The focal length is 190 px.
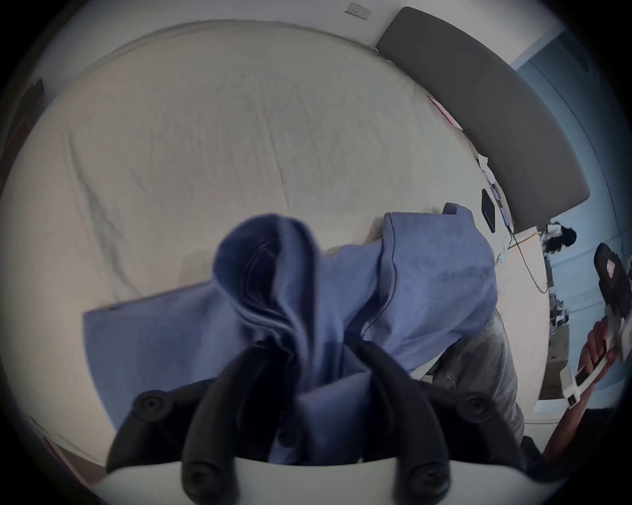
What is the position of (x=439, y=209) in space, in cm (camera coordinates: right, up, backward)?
(19.4, 6.9, -24.8)

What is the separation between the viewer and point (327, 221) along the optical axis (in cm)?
16.6

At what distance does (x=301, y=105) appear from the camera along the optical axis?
207 mm

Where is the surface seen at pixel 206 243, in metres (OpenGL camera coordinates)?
(-0.081, 0.007, -0.123)

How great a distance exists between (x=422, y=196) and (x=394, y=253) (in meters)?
0.148

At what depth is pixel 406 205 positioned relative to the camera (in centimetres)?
21.5

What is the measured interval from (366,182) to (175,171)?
197mm

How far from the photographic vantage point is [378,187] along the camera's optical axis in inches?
8.04

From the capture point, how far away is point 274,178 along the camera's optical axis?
6.23 inches

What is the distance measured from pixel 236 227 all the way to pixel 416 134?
39.8cm

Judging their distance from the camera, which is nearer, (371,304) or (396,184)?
(371,304)

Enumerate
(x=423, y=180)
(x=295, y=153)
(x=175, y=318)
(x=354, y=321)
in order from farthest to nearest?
(x=423, y=180), (x=295, y=153), (x=354, y=321), (x=175, y=318)

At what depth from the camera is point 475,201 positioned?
34.7 centimetres

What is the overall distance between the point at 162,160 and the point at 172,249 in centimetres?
9.4

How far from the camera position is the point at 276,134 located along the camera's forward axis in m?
0.175

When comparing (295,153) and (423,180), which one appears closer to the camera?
(295,153)

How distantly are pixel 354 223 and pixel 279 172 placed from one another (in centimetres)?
8.6

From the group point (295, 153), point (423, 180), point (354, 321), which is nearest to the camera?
point (354, 321)

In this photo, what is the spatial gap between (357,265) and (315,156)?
123 mm

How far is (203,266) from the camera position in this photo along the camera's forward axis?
119 mm

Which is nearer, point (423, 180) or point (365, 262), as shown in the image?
point (365, 262)

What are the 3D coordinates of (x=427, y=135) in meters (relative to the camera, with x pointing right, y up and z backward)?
(0.264, 0.279, -0.336)

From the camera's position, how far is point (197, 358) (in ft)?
0.326
